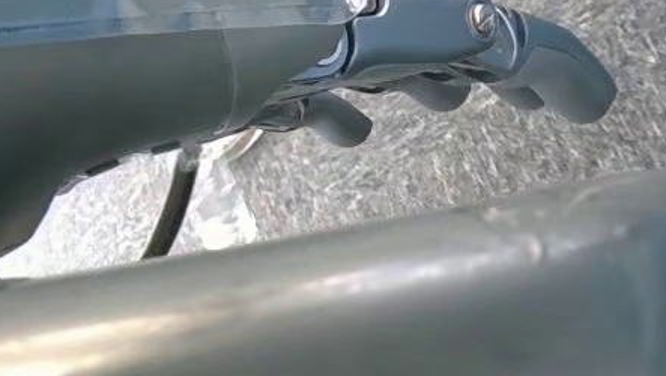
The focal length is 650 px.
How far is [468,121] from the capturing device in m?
0.65

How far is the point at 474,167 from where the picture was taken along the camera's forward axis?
0.64 metres

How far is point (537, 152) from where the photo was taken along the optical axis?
0.59 metres

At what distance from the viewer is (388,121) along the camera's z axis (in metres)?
0.72

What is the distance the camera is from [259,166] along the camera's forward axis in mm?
883

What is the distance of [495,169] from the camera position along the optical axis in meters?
0.62

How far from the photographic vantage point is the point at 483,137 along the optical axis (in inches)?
24.88

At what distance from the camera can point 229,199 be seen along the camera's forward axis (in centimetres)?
92.4
